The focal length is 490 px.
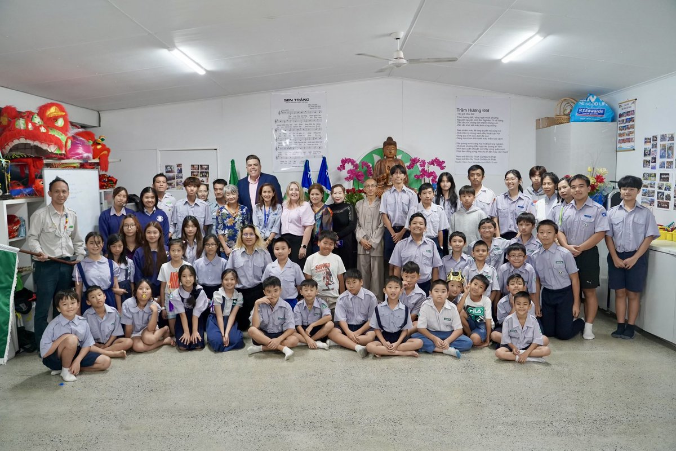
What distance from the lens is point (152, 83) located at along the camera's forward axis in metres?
5.47

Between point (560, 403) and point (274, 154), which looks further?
point (274, 154)

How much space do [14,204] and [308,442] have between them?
342 centimetres

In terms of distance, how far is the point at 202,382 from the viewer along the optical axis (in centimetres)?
342

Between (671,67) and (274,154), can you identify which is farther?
(274,154)

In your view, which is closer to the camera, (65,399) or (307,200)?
(65,399)

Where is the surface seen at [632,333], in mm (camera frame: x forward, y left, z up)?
(4258, -2558, -938)

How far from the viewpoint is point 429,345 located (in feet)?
12.8

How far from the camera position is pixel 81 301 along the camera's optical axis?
4270 mm

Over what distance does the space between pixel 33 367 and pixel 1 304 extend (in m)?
0.81

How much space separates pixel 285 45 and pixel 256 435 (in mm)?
3522

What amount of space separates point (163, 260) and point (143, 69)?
1.91 metres

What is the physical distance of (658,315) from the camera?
4090 mm

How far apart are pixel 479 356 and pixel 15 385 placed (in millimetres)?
3374

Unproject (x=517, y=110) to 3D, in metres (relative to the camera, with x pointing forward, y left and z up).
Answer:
(6.89, -2.53, 1.61)

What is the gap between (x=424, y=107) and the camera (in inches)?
269

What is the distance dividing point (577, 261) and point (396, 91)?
3482 mm

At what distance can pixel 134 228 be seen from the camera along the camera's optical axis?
4449 mm

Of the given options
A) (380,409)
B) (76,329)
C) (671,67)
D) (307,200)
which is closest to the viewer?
(380,409)

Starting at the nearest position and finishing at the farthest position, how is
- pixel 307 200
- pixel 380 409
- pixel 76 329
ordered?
pixel 380 409, pixel 76 329, pixel 307 200

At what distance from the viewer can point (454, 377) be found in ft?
11.3

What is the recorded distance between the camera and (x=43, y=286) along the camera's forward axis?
13.1 feet

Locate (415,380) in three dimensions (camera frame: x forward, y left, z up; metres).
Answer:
(3.40, -0.54, -1.08)
